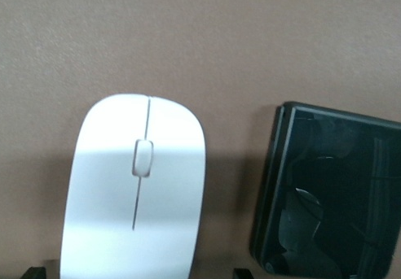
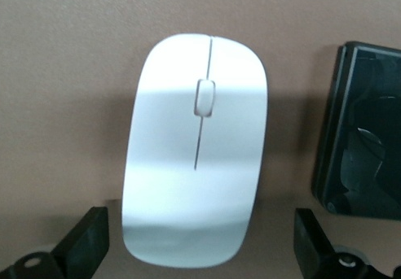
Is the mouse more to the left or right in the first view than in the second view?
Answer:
Left.
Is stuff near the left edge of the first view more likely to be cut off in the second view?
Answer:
No.
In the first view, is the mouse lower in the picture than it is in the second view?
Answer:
Yes.
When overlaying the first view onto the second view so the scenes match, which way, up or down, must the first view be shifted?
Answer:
Up.
